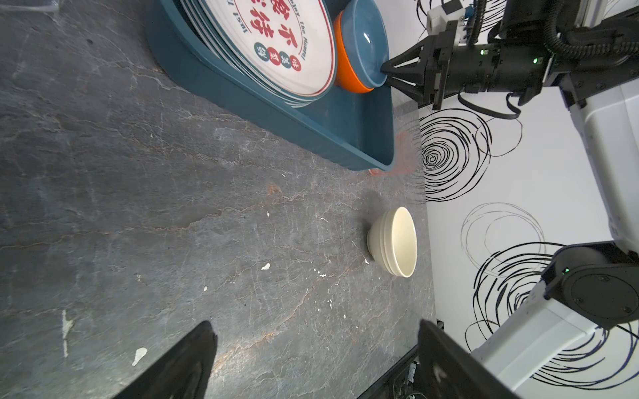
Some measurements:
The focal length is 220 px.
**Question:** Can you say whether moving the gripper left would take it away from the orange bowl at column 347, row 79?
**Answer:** yes

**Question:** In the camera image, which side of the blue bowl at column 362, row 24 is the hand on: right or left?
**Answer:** left

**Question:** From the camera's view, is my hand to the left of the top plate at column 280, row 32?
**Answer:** no

